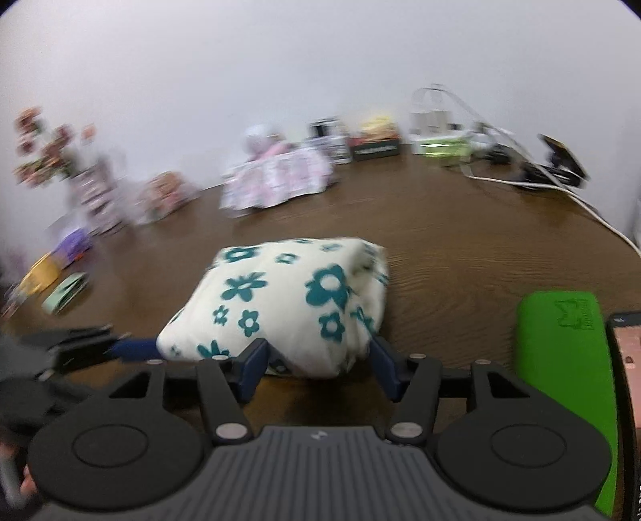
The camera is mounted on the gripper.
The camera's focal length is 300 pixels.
point (434, 318) range from camera:
20.8 cm
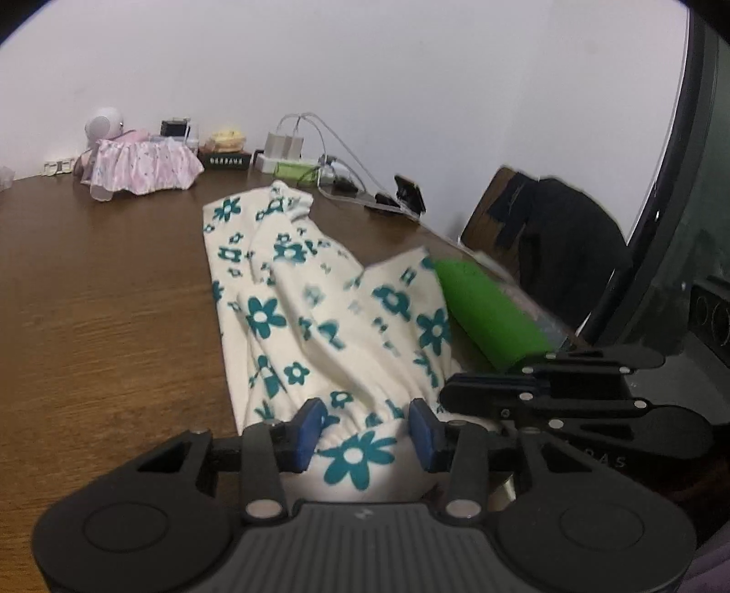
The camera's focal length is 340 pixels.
point (254, 51) range from camera:
52.5 cm
